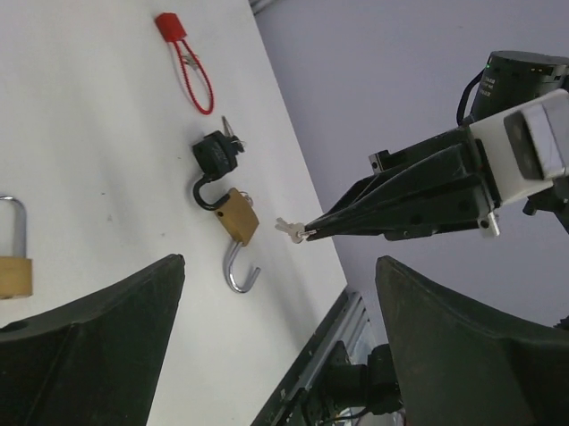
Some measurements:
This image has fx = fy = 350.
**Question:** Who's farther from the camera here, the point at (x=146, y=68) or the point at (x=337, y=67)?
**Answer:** The point at (x=337, y=67) is further.

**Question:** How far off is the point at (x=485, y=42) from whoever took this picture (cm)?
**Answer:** Roughly 67.1 centimetres from the viewpoint.

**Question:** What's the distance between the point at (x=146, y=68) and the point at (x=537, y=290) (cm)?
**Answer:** 82.9 centimetres or so.

